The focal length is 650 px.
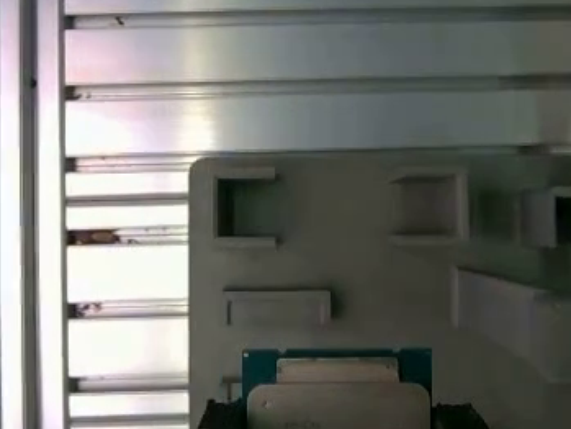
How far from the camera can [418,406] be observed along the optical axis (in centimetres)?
14.6

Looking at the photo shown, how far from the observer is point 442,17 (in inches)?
14.10

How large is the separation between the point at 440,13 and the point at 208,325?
21.5cm

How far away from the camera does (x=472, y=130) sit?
1.165 ft

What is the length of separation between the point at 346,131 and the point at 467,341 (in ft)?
0.43

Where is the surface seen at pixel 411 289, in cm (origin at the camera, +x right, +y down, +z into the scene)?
(6.8, 4.0, 35.0)

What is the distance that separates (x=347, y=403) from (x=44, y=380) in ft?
0.85

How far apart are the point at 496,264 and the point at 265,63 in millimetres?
167

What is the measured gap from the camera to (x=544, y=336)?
0.21 metres

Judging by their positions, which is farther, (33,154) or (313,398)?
(33,154)

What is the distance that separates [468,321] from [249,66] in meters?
0.18

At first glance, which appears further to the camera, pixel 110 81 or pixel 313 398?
pixel 110 81

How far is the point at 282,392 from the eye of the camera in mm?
146

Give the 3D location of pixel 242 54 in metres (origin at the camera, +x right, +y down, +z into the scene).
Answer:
(-0.023, -0.088, 0.355)

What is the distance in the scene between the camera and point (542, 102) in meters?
0.35

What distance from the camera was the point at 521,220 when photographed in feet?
1.13

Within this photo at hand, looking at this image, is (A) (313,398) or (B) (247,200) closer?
(A) (313,398)

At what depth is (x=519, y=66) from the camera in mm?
355

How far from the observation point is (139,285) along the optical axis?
0.35 metres

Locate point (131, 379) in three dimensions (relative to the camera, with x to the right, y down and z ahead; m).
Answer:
(-0.083, 0.089, 0.356)

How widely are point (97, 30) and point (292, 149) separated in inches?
4.98
